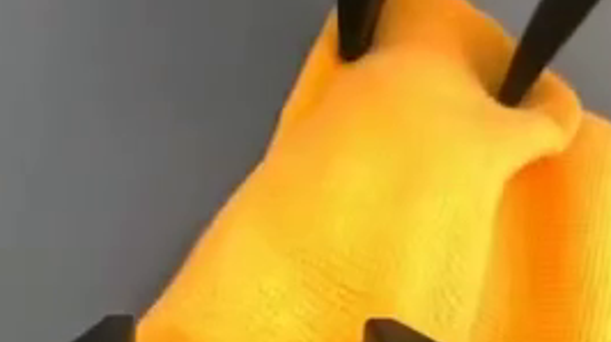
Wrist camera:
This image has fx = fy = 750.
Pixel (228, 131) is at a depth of 0.193 m.
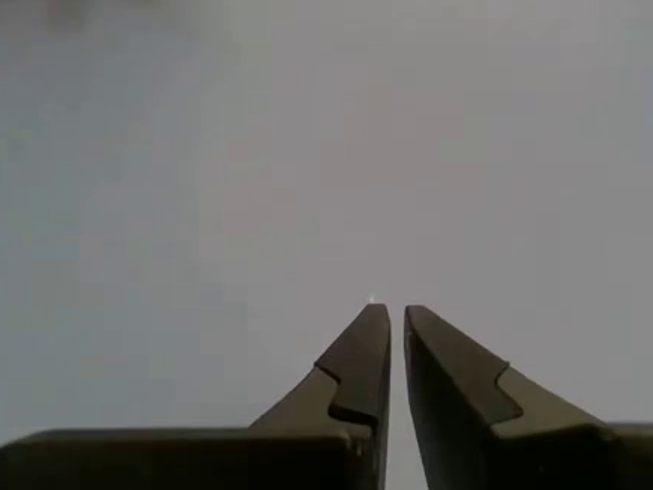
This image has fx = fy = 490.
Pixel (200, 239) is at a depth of 0.237 m.
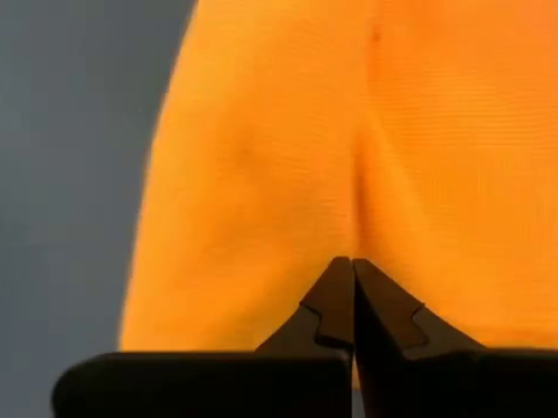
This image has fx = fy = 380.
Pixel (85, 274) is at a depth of 0.161 m.
